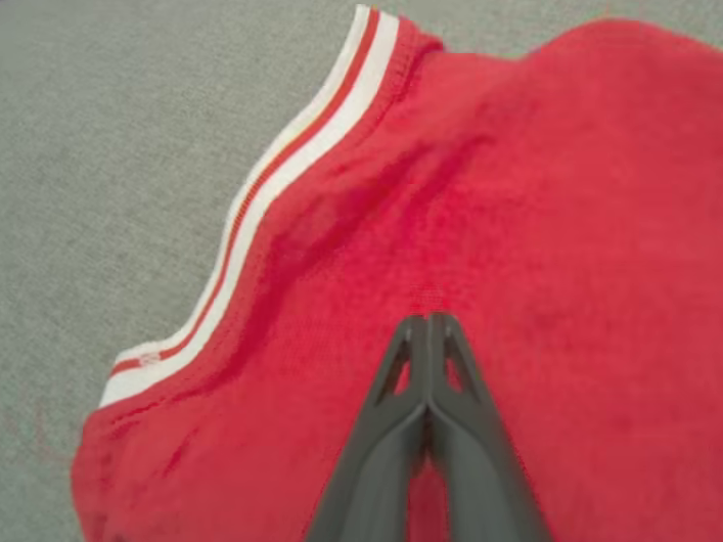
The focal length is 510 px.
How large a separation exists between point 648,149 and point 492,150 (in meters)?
0.045

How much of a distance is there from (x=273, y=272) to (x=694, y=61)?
0.450ft

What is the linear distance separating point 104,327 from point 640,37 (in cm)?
19.2

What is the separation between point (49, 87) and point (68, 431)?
7.70 inches

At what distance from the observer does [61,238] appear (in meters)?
0.200

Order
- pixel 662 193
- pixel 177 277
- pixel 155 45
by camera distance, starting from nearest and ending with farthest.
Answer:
1. pixel 662 193
2. pixel 177 277
3. pixel 155 45

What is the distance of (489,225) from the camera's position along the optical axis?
148 mm

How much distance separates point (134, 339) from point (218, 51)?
15.1 cm

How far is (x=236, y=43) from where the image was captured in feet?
0.818

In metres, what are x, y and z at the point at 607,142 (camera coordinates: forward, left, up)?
(0.145, -0.073, 0.038)

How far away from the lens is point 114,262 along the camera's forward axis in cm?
18.5

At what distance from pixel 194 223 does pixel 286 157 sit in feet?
0.142

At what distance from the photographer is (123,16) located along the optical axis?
0.297m

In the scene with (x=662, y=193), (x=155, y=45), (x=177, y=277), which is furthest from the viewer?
(x=155, y=45)

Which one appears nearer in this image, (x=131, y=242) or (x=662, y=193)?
(x=662, y=193)

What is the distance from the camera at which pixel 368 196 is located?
154mm

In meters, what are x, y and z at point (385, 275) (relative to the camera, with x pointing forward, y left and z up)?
(0.148, -0.007, -0.002)

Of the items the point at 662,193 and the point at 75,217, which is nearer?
the point at 662,193

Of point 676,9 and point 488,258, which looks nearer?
point 488,258

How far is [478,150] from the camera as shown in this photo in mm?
155

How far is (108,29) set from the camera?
292mm

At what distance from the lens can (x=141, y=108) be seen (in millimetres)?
236

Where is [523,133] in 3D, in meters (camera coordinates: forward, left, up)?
(0.153, -0.050, 0.043)
